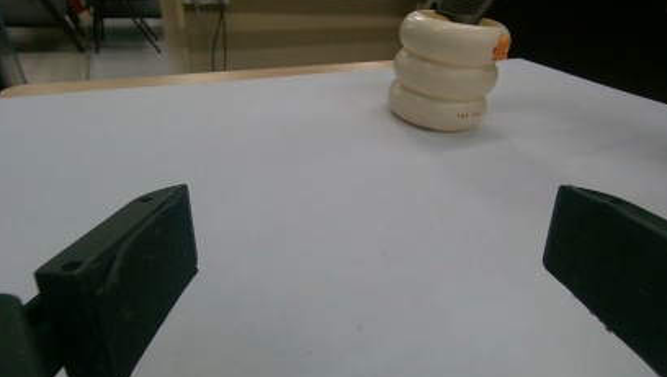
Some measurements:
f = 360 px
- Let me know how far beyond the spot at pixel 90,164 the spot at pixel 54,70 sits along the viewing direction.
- Around 205.6 centimetres.
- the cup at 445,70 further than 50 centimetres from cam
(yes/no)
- No.
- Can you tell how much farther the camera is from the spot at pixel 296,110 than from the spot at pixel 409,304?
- Around 19.1 centimetres.
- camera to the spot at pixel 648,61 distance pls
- Around 71.5 centimetres.
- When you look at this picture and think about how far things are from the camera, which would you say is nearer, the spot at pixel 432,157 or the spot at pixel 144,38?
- The spot at pixel 432,157.
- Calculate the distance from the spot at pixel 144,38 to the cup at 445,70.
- Around 348.6 centimetres.
